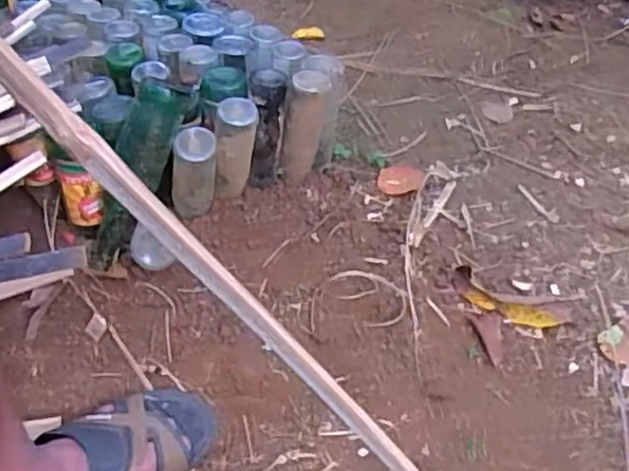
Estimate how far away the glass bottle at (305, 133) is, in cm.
108.8
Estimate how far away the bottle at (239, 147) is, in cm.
102.4
